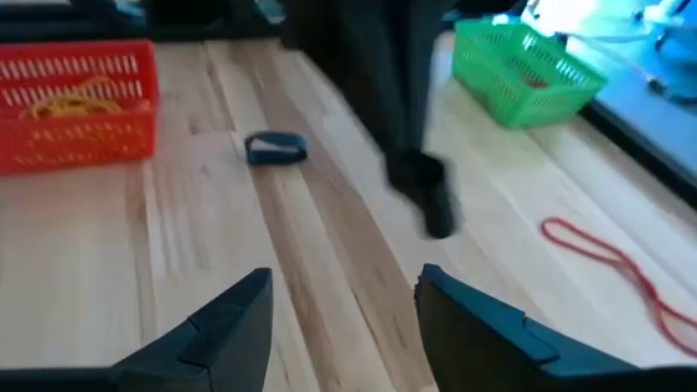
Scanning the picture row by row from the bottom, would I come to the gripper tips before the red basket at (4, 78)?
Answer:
yes
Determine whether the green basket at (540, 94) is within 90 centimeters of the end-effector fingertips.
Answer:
yes
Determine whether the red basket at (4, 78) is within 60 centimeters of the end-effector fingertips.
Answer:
yes
